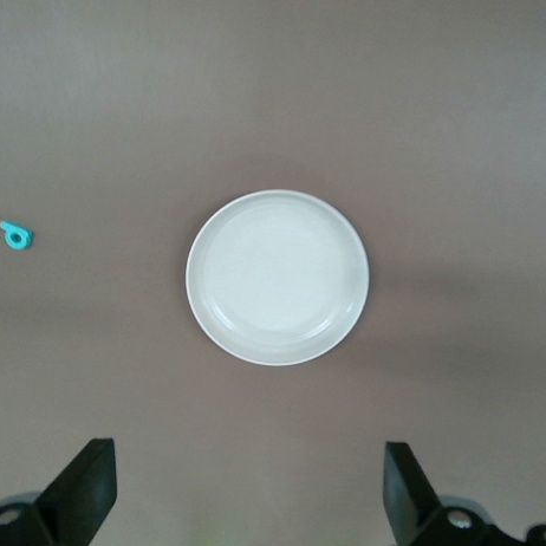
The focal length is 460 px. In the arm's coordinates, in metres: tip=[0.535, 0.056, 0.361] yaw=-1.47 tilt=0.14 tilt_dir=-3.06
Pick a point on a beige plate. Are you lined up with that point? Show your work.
Beige plate: pixel (275, 277)
Going straight down, the gripper lands at: (271, 259)
Error right in the picture ≈ 0.005 m
Error up in the picture ≈ -0.021 m
Picture right, in the arm's axes = (cos(yaw), sin(yaw)) = (cos(-1.47), sin(-1.47)) = (0.101, -0.995)
Picture up, in the arm's axes = (-sin(yaw), cos(yaw)) = (0.995, 0.101)
Move = error right × picture right + error up × picture up = 0.005 × (0.101, -0.995) + (-0.021) × (0.995, 0.101) = (-0.020, -0.007) m
Goal = tip + move = (0.535, 0.056) + (-0.020, -0.007) = (0.515, 0.049) m
Distance to move = √((-0.020)² + (-0.007)²) = 0.021 m
Lined up (within 0.02 m)? 0.021 ≥ 0.02, so no
